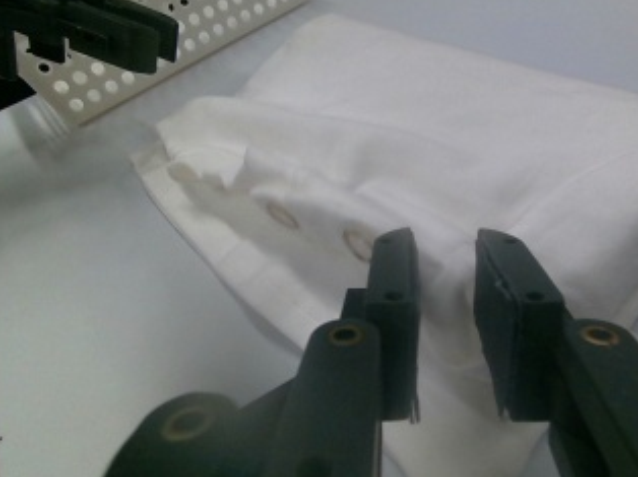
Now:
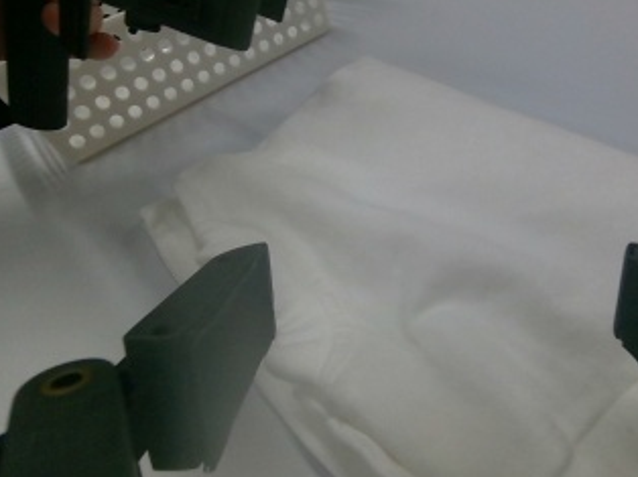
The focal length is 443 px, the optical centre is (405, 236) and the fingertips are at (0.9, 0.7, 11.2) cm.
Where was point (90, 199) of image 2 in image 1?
[90, 152]
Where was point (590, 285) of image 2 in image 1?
[488, 158]
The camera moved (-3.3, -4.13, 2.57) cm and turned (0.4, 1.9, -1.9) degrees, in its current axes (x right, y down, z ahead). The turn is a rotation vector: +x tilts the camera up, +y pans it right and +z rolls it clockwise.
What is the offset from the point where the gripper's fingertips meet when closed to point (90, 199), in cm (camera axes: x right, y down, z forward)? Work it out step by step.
In image 1: (90, 152)
Lens distortion: small
Without the rotation = (90, 152) rotated by (-0.4, -1.9, 1.9) degrees = (71, 142)
Disparity in y = 142 - 199 = -57 px
Pixels from centre = 142 - 236 = -94 px
Depth = (focal length * move down - pixels from centre * move ahead) / disparity = (443 * (-4.13) - (-94) * 2.57) / (-57) = (-1829.59 - (-241.58)) / (-57) = -1588.01 / (-57) = 27.9 cm
Right of the camera: about -20.1 cm
Down from the camera: about -2.3 cm
From the fingertips = (right, down, depth) - fingertips = (-20.1, -2.3, 27.9) - (0.9, 0.7, 11.2) = (-21.0, -3.0, 16.7) cm
If I closed now, would that point be between the fingertips? no
